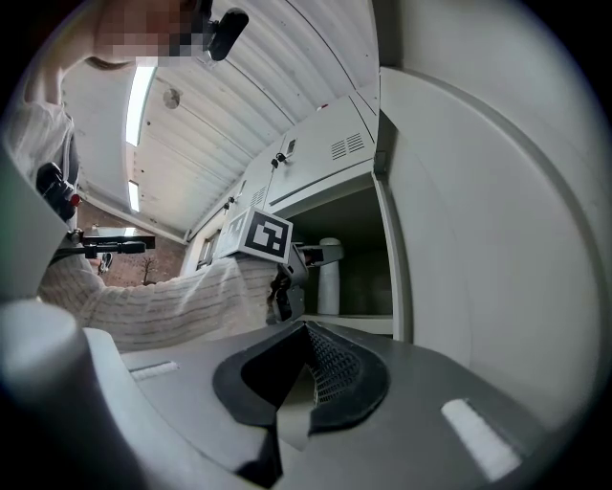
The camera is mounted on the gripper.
Input: From the camera, how far is the surface at x=213, y=130? Tell me briefly.
Output: Estimated at 1.28 m.
Input: Taking depth into account, what's the distance between the surface at x=401, y=167 and the surface at x=352, y=292? Tell me briefly.
Output: Roughly 0.49 m in a straight line.
Input: What's the camera's distance to the surface at x=340, y=159? Answer in a sentence.
Output: The depth is 0.25 m.
Input: Say the depth of the surface at x=364, y=157. Answer in a sentence.
Output: It's roughly 0.22 m from the lens.
Input: does the camera sit more than 1 m from the surface at x=352, y=292
(yes/no)
Output: No.
Input: Which of the surface at x=401, y=167 and the surface at x=289, y=257 is at the greater distance from the camera? Answer in a sentence.
Output: The surface at x=289, y=257 is the farther one.
